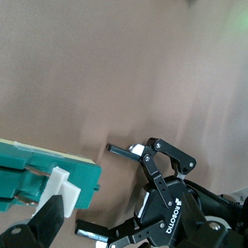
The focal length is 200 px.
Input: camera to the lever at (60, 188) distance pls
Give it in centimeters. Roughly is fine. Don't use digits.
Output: Fifteen centimetres
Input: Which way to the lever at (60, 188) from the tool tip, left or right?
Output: Left
